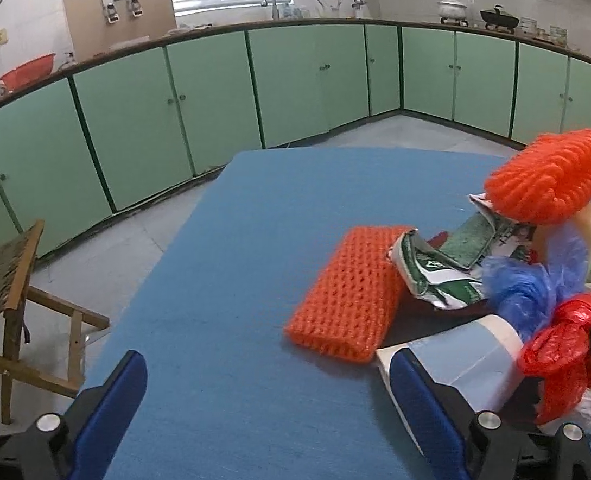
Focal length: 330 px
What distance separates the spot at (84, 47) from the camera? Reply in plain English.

Along the camera's viewing axis, the spot at (84, 47) is 111.4 cm out.

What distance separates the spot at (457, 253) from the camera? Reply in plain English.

Along the camera's viewing axis, the spot at (457, 253) is 23.2 cm out.

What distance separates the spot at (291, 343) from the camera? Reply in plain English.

Along the camera's viewing axis, the spot at (291, 343) is 22.1 cm out.

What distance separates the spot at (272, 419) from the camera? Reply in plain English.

Along the camera's viewing axis, the spot at (272, 419) is 17.5 cm out.

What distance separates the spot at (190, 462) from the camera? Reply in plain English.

Along the camera's viewing axis, the spot at (190, 462) is 15.1 cm out.

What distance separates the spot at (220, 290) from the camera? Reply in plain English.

Along the camera's viewing axis, the spot at (220, 290) is 27.1 cm out.

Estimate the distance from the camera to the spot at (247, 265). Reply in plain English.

The camera sees the spot at (247, 265) at a depth of 29.5 cm.

